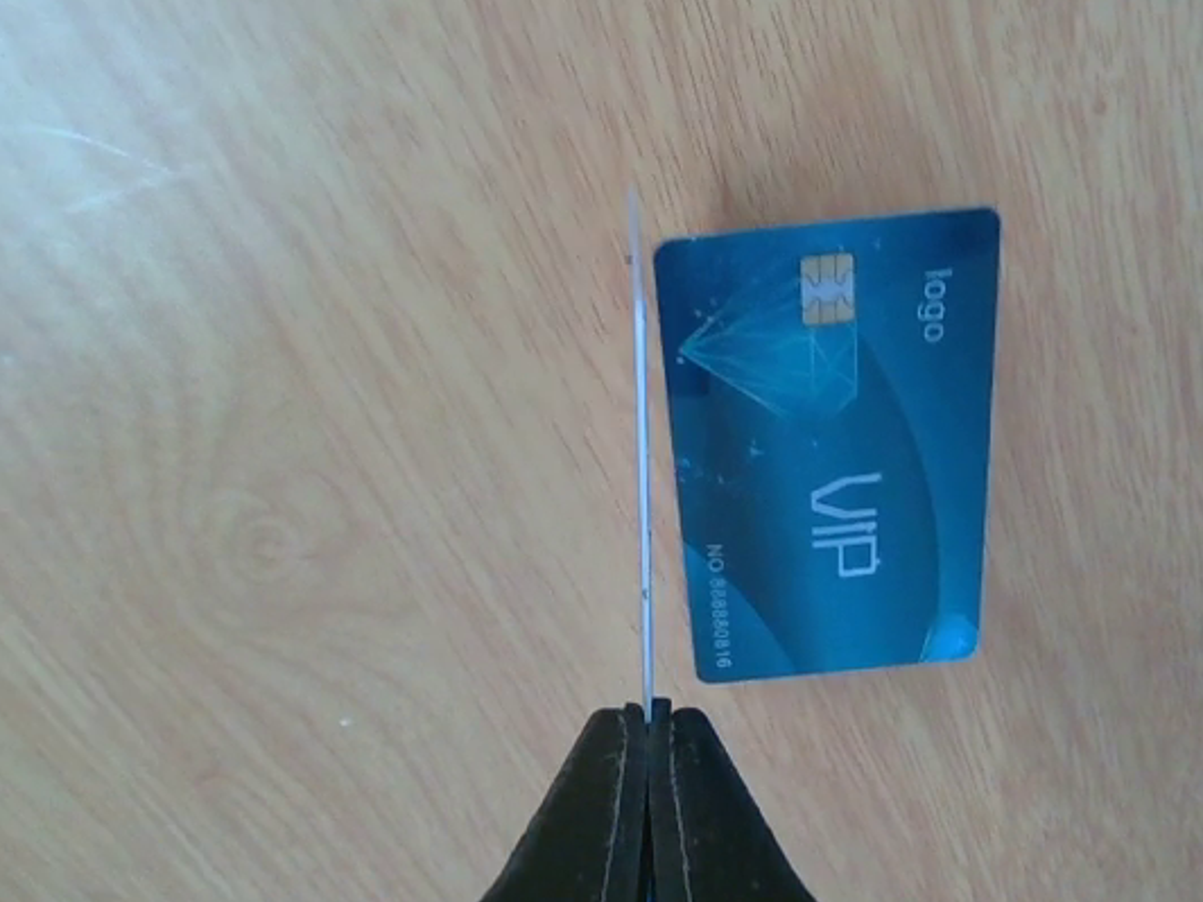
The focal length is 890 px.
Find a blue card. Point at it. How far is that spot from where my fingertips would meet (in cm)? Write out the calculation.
Where the fingertips would meet: pixel (646, 754), depth ≈ 9.5 cm
Blue card: pixel (824, 344), depth ≈ 14.3 cm
Ahead = object depth - fingertip depth = 14.3 - 9.5 = 4.8 cm
Right of the fingertips ≈ 2.9 cm
Down from the fingertips ≈ -4.9 cm
Distance = sqrt(ahead^2 + right^2 + down^2) = sqrt(4.8^2 + 2.9^2 + (-4.9)^2) = 7.4 cm
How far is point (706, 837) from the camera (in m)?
0.065
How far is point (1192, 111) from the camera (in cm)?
13.0
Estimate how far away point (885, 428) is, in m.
0.149
